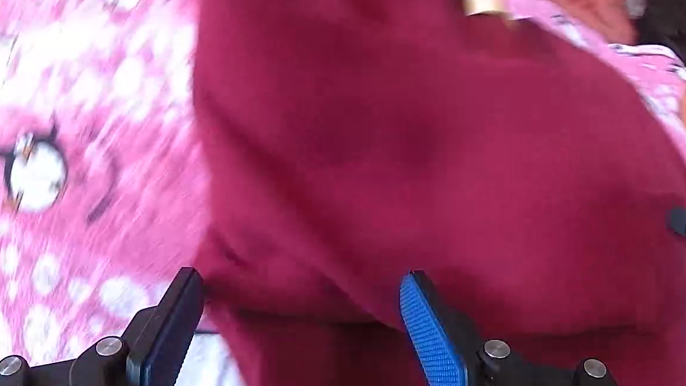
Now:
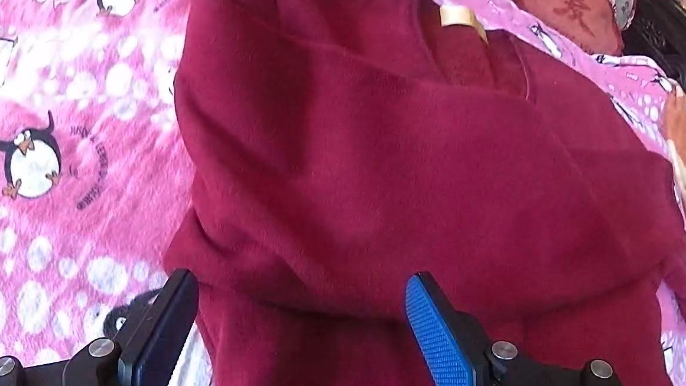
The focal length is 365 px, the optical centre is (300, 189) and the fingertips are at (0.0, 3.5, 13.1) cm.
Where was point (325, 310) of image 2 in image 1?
[354, 321]
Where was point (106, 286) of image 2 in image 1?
[123, 310]
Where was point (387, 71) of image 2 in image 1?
[414, 62]
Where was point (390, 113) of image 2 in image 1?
[417, 106]
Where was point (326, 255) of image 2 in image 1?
[349, 258]
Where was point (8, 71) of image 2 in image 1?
[8, 72]
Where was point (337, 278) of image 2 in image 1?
[361, 283]
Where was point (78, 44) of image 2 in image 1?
[82, 41]
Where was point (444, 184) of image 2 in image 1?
[471, 179]
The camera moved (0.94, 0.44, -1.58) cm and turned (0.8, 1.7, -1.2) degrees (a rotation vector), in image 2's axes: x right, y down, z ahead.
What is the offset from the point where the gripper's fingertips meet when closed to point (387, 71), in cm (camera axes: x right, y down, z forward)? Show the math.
Match in image 1: (414, 62)
Lens distortion: too large to triangulate
Depth ≈ 19.0 cm
Right of the camera ≈ 4.8 cm
Down from the camera ≈ -6.5 cm
Offset = (right, down, depth) - fingertips = (4.8, -6.5, 19.0) - (0.0, 3.5, 13.1) = (4.8, -10.0, 5.9) cm
Between the fingers? no
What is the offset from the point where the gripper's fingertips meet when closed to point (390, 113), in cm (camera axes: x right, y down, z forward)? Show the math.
Match in image 1: (417, 106)
Lens distortion: too large to triangulate
Depth ≈ 17.9 cm
Right of the camera ≈ 4.6 cm
Down from the camera ≈ -3.9 cm
Offset = (right, down, depth) - fingertips = (4.6, -3.9, 17.9) - (0.0, 3.5, 13.1) = (4.6, -7.4, 4.8) cm
Between the fingers? no
